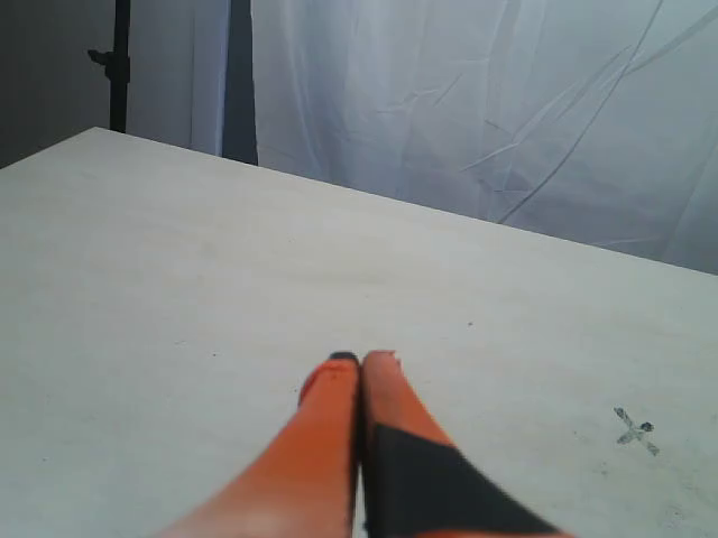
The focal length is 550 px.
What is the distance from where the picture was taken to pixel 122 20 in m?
0.724

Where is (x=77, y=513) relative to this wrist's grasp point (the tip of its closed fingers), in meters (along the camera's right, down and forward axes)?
(-0.139, 0.101, 0.155)

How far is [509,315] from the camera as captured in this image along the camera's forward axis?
1.664ft

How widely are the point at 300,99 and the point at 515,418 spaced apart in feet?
1.866

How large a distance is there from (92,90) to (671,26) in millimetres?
824

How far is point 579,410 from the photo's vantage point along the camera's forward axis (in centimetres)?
41.3

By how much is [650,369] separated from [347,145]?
19.79 inches

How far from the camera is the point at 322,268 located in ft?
1.689

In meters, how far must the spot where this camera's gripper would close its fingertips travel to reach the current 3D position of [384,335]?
0.328

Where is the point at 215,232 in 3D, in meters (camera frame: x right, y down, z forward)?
(-0.137, -0.011, 0.536)

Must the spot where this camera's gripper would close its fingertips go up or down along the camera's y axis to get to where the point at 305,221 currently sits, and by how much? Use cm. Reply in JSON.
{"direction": "up", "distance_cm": 5.6}

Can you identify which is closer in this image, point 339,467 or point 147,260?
point 339,467

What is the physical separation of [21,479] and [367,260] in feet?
1.093

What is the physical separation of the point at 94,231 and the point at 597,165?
62.7cm

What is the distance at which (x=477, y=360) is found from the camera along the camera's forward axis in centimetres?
44.1

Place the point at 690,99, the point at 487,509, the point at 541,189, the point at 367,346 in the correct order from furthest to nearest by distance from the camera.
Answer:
1. the point at 541,189
2. the point at 690,99
3. the point at 367,346
4. the point at 487,509

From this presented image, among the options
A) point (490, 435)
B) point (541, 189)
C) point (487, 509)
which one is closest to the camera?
point (487, 509)

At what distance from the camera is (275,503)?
0.212 feet

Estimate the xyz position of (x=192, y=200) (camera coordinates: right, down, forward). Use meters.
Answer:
(-0.174, -0.046, 0.584)

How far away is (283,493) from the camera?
0.067m

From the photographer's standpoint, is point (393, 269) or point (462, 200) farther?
point (462, 200)

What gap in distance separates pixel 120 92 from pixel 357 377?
0.776m

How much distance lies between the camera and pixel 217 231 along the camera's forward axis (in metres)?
0.536

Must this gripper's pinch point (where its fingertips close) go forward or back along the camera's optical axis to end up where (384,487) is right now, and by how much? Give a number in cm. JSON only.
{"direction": "back", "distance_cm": 4.9}

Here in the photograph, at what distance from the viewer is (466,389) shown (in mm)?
409

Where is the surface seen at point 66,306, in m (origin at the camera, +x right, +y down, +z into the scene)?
(-0.210, 0.045, 0.404)

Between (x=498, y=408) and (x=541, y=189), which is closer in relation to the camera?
(x=498, y=408)
